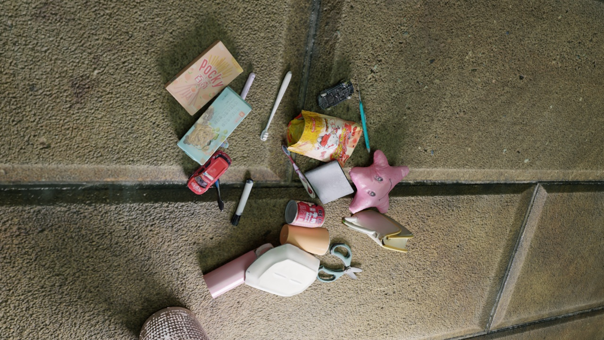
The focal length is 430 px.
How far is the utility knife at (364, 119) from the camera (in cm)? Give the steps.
Opposite edges: (357, 85), (369, 153)
Physical size across the view: about 18.3 cm
Size in pixels = sqrt((369 - 357)^2 + (153 - 85)^2) = 69 px
Depth = focal length * physical size / size in pixels = 430 * 18.3 / 69 = 114.0 cm
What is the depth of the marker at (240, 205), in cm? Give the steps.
Opposite edges: (250, 179), (233, 225)
Physical size across the view: about 12.6 cm
Size in pixels = sqrt((250 - 233)^2 + (225 - 179)^2) = 49 px
Depth = focal length * physical size / size in pixels = 430 * 12.6 / 49 = 110.6 cm
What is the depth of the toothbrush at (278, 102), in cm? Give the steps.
Opposite edges: (290, 71), (262, 141)
Physical size across the view: about 18.2 cm
Size in pixels = sqrt((290 - 262)^2 + (141 - 71)^2) = 75 px
Depth = focal length * physical size / size in pixels = 430 * 18.2 / 75 = 104.3 cm
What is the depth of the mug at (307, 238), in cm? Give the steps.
Opposite edges: (279, 237), (329, 242)
Physical size across the view: about 13.9 cm
Size in pixels = sqrt((329 - 279)^2 + (242 - 237)^2) = 50 px
Depth = focal length * physical size / size in pixels = 430 * 13.9 / 50 = 119.5 cm
